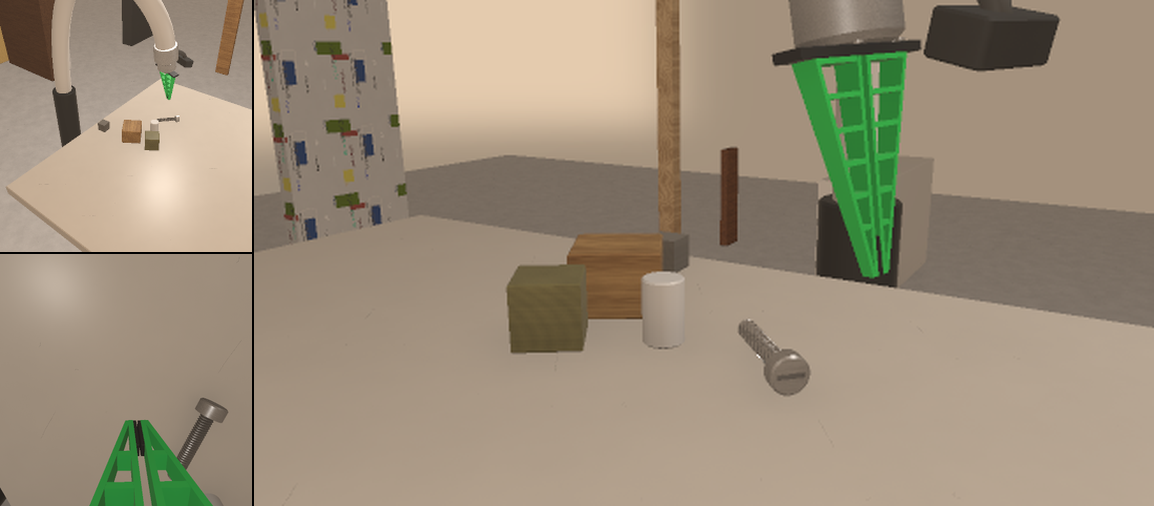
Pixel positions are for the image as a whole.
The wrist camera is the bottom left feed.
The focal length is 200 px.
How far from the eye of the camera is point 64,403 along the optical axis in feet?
0.58

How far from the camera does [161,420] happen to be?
180 mm

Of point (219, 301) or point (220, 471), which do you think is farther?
point (220, 471)

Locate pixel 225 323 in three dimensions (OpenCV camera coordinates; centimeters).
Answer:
(7.9, -4.5, 16.2)

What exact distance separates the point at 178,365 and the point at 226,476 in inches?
4.54

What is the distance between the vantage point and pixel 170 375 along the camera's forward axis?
0.562 ft

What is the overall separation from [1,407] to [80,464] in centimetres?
8.8

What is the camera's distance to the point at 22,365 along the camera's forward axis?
17.1 cm

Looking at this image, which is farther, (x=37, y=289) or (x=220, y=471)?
(x=220, y=471)

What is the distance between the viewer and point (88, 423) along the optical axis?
0.18 meters

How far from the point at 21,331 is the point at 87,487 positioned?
15.5cm

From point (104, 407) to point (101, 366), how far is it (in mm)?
37

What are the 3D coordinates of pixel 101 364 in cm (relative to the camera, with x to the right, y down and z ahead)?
(-2.1, -1.3, 17.0)

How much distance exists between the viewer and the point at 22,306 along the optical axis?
16.1 cm

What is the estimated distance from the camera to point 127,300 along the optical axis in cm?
15.9

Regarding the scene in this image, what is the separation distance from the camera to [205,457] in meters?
0.19
